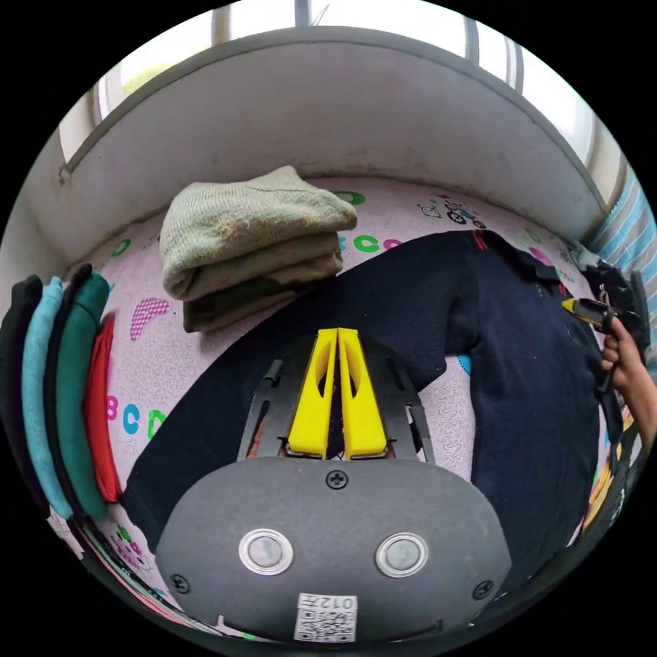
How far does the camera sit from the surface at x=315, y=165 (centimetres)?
The camera is 50.2 centimetres from the surface at x=315, y=165.
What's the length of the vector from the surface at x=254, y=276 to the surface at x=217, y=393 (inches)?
6.4 inches or so.
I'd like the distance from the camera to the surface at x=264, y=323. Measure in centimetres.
Looks like 27.5 centimetres.
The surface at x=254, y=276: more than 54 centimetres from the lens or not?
no
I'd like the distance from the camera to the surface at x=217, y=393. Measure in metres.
Depth: 0.224 metres.
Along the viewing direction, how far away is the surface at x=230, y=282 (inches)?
Maybe 8.8 inches.
